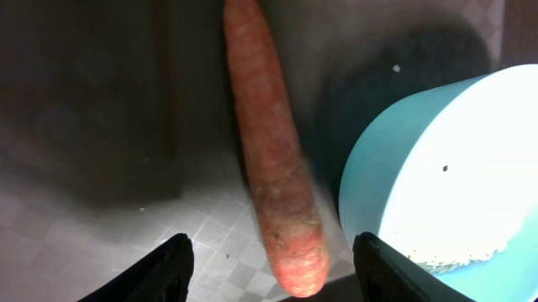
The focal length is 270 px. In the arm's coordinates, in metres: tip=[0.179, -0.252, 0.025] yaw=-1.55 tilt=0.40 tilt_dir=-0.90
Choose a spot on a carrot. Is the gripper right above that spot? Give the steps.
Carrot: pixel (277, 172)
Going straight down, the gripper lands at: (255, 225)
Error right in the image ≈ 0.007 m
Error up in the image ≈ 0.024 m
Image right, in the arm's axes = (cos(yaw), sin(yaw)) = (cos(-1.55), sin(-1.55)) = (0.021, -1.000)
Image up, in the arm's axes = (-sin(yaw), cos(yaw)) = (1.000, 0.021)
Move = error right · image right + error up · image up = 0.007 · (0.021, -1.000) + 0.024 · (1.000, 0.021) = (0.024, -0.006) m
New position = tip + move = (0.179, -0.252) + (0.024, -0.006) = (0.203, -0.258) m
Distance to move = √(0.024² + (-0.006)²) = 0.025 m
Lined up (within 0.02 m)? 0.025 ≥ 0.02, so no
